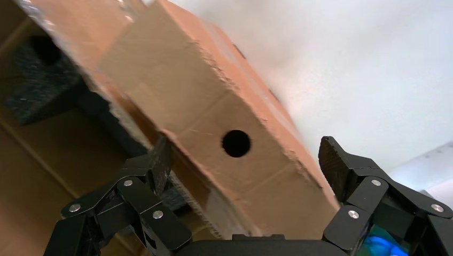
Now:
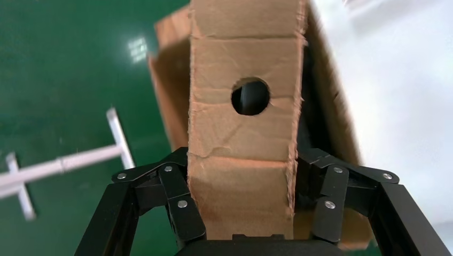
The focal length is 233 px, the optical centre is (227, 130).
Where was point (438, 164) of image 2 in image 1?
[348, 119]
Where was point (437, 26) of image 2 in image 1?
out of view
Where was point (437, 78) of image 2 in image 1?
[319, 10]
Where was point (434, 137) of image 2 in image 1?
[335, 90]
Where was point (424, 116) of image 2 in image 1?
[318, 65]
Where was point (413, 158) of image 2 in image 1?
[319, 120]
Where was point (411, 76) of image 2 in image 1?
[287, 16]
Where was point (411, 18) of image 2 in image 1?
out of view
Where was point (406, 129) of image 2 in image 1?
[302, 89]
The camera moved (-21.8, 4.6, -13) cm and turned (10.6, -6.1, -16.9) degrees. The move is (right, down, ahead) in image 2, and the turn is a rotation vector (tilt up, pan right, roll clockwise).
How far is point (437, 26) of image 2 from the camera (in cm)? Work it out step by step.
In image 1: out of view, so can't triangulate
Depth by eye ≈ 43.5 cm
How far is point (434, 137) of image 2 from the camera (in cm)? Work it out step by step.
In image 1: (335, 90)
Lens distortion: small
With the camera's turn undone = (335, 90) rotated by (-10.6, 6.1, 16.9) degrees = (367, 171)
Parallax in x = 367 - 434 = -67 px
Pixels from centre = 367 - 227 = 140 px
Depth = (focal length × move right - pixels from centre × move ahead) / parallax = (233 × (-21.8) - 140 × (-13)) / (-67) = (-5079.4 - (-1820)) / (-67) = -3259.4 / (-67) = 48.6 cm
